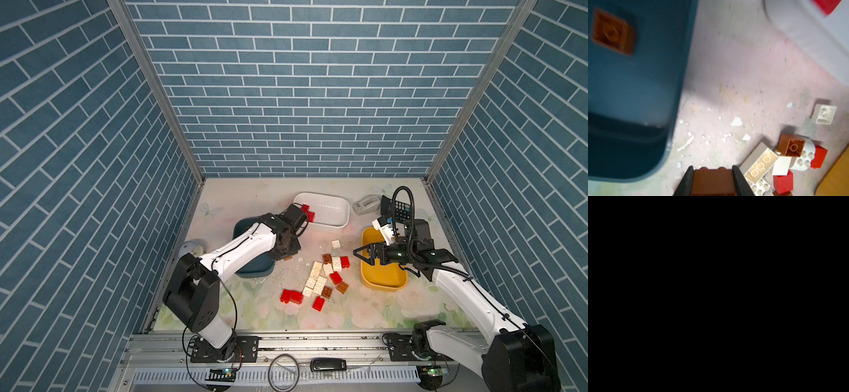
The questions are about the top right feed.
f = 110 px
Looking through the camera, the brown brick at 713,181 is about 0.07 m away.
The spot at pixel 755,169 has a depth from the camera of 0.19 m.
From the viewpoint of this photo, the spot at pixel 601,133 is 0.15 m away.
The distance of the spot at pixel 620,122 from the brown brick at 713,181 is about 0.17 m.
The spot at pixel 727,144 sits 0.20 m from the camera.
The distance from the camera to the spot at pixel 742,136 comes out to 0.20 m.
